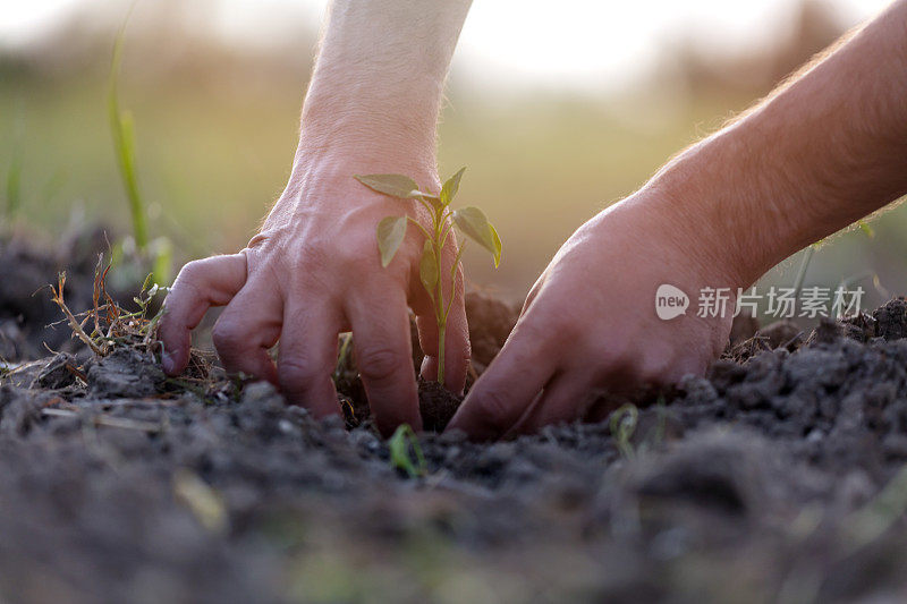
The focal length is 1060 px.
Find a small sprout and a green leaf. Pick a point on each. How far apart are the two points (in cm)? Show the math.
Small sprout: pixel (433, 238), depth ≈ 46.6 cm
Green leaf: pixel (391, 185), depth ≈ 45.6 cm
Offset across the image ≈ 2.9 cm
Depth offset = 46.6 − 45.6 = 1.0 cm
Distance = √(offset across the image² + depth offset²) = √(2.9² + 1.0²) = 3.1 cm
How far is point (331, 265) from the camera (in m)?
0.452
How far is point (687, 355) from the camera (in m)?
0.450
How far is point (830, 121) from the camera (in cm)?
44.8
